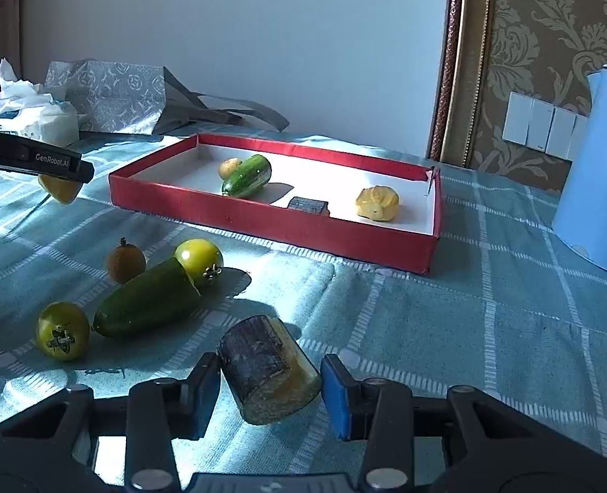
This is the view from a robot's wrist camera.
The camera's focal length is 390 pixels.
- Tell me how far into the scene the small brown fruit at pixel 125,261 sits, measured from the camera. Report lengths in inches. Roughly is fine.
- 10 in
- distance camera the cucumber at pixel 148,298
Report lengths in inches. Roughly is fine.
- 9 in
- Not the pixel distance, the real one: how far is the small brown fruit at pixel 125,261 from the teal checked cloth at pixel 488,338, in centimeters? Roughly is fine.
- 26 cm
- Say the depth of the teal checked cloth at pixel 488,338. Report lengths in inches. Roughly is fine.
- 10 in
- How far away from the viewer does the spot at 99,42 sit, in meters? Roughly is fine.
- 0.89 m
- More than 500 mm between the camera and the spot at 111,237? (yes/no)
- no
